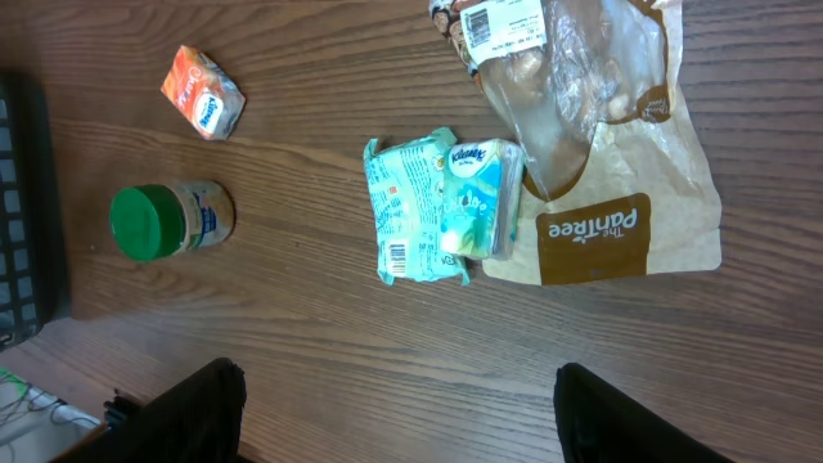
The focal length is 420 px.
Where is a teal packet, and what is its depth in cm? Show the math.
Pixel: (404, 169)
Opposite edges: (409, 143), (422, 280)
Size in pixels = sqrt((422 - 409)^2 + (280 - 143)^2) = 138 px
Physical size ≈ 10.8 cm
Depth = focal length * physical size / size in pixels = 420 * 10.8 / 138 = 32.9 cm
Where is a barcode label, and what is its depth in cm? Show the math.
Pixel: (395, 246)
Opposite edges: (396, 241), (396, 275)
Size in pixels = 275 - 241 = 34 px
Physical size ≈ 2.9 cm
Depth = focal length * physical size / size in pixels = 420 * 2.9 / 34 = 35.8 cm
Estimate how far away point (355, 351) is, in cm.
39.4
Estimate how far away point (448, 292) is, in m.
0.345
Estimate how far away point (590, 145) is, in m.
0.261
